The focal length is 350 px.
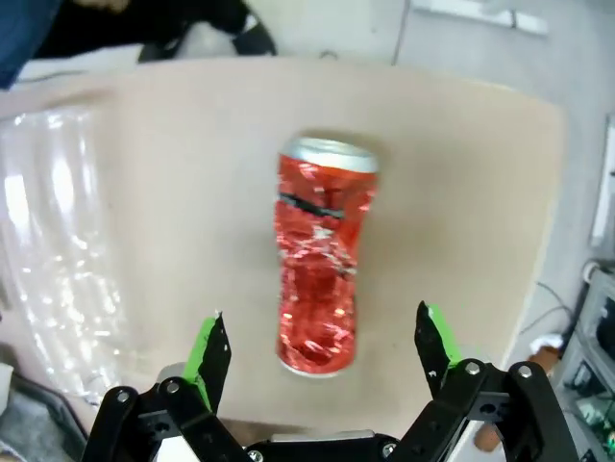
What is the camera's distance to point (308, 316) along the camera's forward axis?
0.185m

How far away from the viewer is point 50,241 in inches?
9.34

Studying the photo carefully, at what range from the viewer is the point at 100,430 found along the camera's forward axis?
7.7cm

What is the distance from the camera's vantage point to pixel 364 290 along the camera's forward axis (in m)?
0.225

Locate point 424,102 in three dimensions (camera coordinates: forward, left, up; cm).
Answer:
(18.3, -6.7, 7.8)

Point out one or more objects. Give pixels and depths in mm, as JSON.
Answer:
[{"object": "dented red can", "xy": [319, 270], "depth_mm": 177}]

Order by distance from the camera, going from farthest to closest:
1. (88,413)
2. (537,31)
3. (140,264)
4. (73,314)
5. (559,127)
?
1. (537,31)
2. (88,413)
3. (73,314)
4. (140,264)
5. (559,127)

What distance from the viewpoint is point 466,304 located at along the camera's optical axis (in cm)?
22.3

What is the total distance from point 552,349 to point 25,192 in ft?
5.496

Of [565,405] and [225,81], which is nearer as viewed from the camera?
[225,81]

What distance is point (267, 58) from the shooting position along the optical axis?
0.599ft

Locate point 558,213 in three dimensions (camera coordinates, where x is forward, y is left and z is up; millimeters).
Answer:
(1034, -907, 89)

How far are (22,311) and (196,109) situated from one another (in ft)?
0.947

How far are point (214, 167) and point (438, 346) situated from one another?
161 mm

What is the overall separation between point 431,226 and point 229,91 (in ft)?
0.483

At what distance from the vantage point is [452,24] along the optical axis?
2.779 ft

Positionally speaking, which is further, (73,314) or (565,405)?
(565,405)

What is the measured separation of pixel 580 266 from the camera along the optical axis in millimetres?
1085
